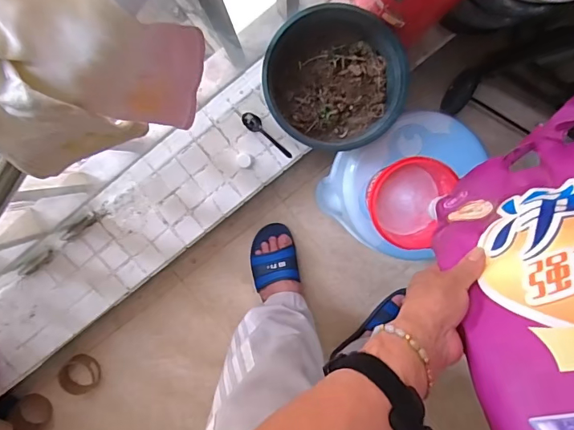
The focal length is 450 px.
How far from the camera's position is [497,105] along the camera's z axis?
1.13m

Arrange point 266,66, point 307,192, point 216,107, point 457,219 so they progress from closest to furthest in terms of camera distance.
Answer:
point 457,219 → point 266,66 → point 216,107 → point 307,192

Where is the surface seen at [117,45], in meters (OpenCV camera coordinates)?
(-0.097, -0.097, 0.257)

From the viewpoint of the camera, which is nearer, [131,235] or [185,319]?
[131,235]

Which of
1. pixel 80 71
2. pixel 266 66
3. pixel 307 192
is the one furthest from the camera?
pixel 307 192

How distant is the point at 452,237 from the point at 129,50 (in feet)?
1.24

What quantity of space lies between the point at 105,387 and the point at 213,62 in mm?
827

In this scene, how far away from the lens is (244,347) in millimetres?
803

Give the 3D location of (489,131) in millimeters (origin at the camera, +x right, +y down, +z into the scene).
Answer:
(471, -194, 1051)

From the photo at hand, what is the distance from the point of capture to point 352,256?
109.0cm

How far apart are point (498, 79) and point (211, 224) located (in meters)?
0.72

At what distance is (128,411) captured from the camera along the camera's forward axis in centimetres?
112.9

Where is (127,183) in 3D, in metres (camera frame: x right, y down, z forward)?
(-0.329, -0.065, 0.927)

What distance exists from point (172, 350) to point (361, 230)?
1.968 ft

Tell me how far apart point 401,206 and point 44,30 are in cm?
58.6

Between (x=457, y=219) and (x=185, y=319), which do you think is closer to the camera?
(x=457, y=219)

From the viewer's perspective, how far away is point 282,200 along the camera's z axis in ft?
3.51

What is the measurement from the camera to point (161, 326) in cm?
110.6

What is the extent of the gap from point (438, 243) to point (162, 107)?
0.34 m

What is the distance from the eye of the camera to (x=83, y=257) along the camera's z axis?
94.3cm

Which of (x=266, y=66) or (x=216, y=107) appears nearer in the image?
(x=266, y=66)

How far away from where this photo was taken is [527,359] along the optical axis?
1.206 feet

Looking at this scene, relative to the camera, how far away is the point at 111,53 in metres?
0.26
